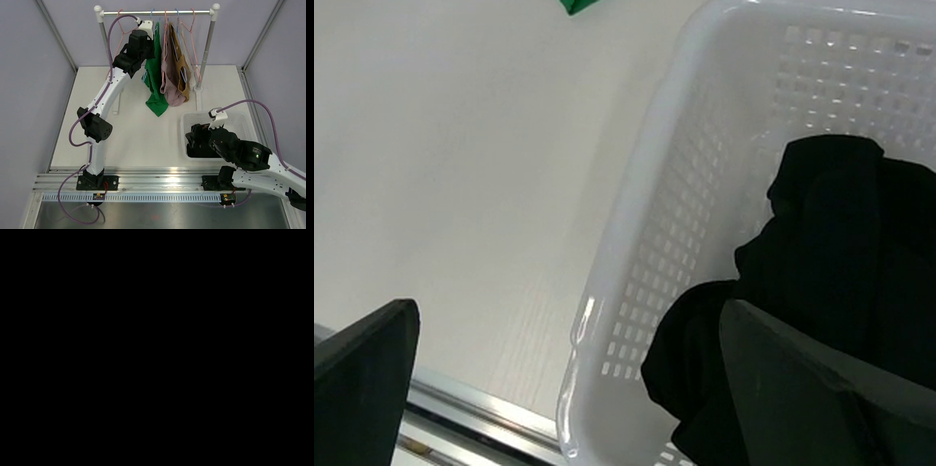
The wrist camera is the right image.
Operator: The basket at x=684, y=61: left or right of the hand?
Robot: right
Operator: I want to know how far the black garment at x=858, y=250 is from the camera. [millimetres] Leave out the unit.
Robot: 245
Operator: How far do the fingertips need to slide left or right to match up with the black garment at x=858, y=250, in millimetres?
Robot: right by 125
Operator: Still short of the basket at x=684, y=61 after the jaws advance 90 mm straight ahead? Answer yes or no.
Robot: Yes
